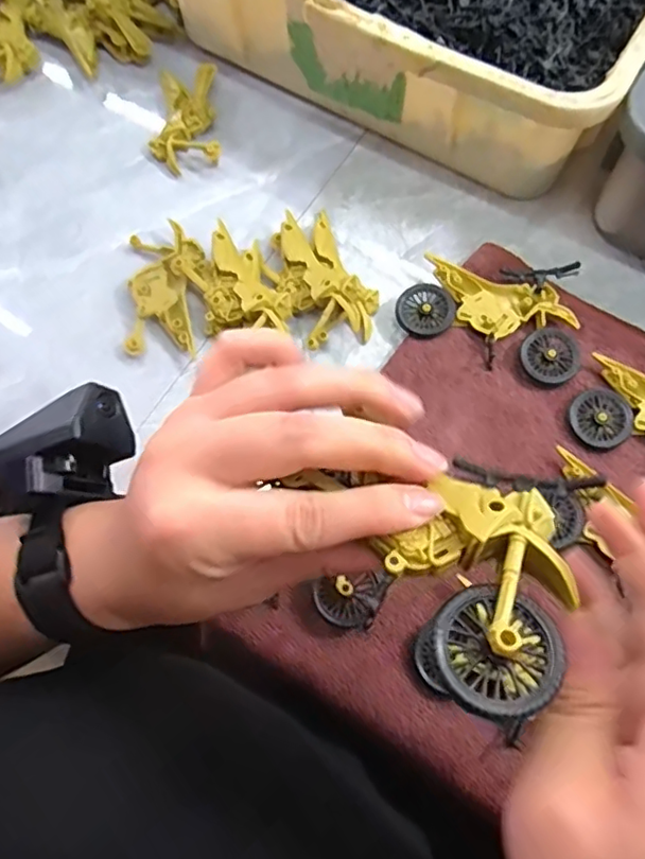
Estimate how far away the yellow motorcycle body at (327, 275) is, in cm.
41.8
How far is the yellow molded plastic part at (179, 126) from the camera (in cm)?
47.6
